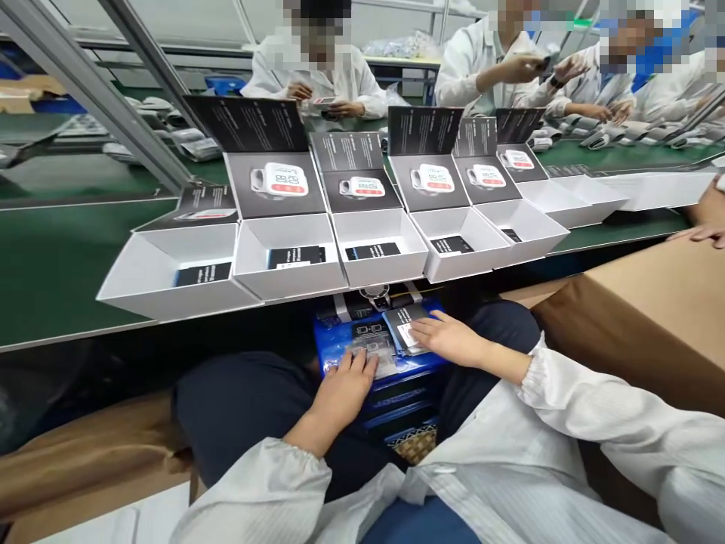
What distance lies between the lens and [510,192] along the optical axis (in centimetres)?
38.0

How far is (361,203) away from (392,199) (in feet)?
0.175

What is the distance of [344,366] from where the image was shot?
432mm

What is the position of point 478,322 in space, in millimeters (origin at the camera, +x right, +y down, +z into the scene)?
(226, 133, 428)

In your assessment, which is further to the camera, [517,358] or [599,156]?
[599,156]

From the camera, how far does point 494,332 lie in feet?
1.252

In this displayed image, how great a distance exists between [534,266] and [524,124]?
448 mm

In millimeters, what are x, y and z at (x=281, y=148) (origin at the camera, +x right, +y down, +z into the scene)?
(-111, -235, 367)

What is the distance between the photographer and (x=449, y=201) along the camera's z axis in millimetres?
367

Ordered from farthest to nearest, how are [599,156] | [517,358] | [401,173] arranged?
[599,156] → [401,173] → [517,358]

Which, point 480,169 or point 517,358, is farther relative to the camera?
point 480,169

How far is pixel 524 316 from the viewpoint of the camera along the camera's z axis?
38.9 centimetres

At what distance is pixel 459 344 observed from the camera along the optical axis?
0.337 meters

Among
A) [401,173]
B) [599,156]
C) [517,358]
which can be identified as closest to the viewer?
[517,358]

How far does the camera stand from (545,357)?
27.1cm

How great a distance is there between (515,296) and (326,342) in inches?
18.63

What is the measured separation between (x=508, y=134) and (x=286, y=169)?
0.444 metres

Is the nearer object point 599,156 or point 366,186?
point 366,186

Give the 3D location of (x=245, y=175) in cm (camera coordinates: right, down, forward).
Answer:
(-15.6, -17.9, 36.9)

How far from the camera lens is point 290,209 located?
1.216ft

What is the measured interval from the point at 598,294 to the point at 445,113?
1.420 ft

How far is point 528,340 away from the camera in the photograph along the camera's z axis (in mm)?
343

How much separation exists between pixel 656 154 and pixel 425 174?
4.471 ft
